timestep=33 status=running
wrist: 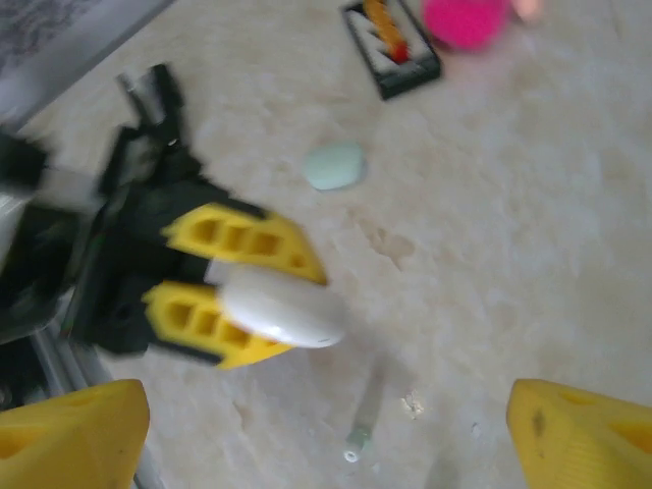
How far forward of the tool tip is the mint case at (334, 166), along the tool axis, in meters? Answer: 0.303 m
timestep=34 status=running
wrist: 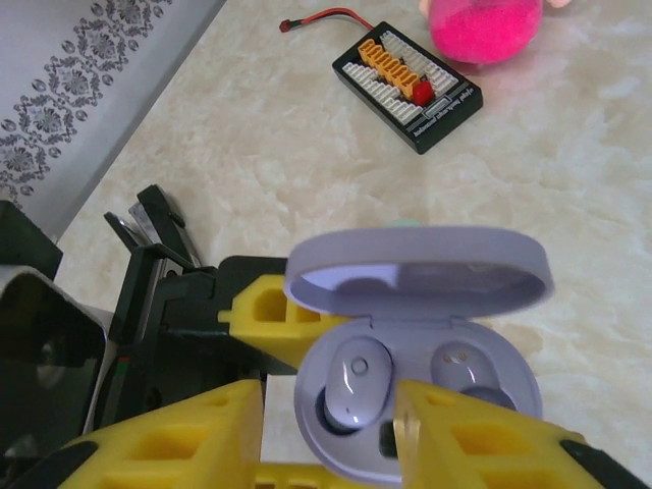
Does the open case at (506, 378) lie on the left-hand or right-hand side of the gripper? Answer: right
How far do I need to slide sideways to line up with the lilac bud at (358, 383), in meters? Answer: right 0.007 m
